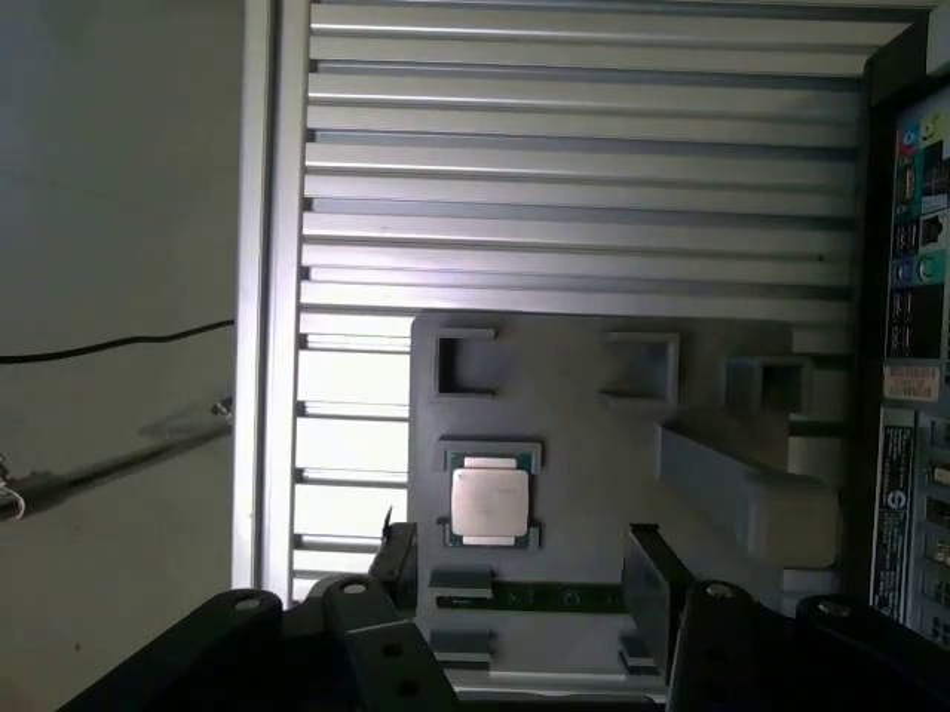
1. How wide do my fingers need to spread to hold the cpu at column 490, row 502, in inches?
Approx. 1.7 in
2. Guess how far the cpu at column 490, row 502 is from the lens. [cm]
Approx. 32.2 cm
